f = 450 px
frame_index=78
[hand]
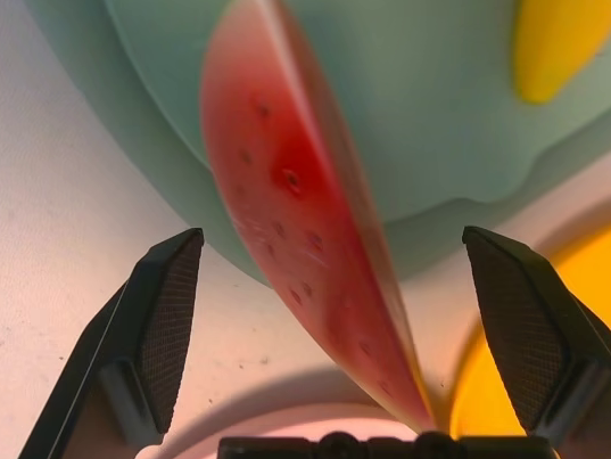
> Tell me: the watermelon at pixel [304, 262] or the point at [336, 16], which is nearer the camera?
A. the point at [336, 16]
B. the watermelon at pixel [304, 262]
B
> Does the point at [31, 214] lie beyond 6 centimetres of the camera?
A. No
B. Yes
B
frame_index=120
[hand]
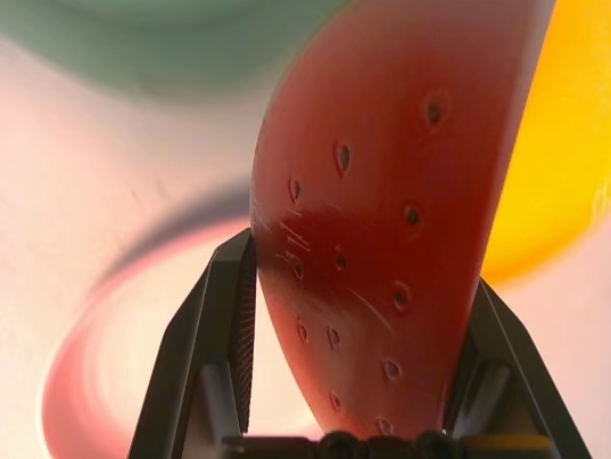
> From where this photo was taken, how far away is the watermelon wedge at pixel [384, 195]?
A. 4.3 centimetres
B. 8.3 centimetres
B
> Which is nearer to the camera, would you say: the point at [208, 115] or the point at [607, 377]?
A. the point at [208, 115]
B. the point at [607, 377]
A
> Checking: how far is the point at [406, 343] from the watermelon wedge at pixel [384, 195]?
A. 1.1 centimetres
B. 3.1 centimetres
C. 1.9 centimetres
B
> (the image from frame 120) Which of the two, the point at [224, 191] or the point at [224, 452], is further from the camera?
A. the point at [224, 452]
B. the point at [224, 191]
B
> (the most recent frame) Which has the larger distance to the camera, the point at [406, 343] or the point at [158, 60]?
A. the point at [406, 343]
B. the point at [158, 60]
B
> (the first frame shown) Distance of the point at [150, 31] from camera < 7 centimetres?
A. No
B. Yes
A
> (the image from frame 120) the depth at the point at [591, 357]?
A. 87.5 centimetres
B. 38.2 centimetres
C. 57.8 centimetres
B
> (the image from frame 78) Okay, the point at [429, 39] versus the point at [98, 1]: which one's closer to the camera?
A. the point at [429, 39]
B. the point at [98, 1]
B
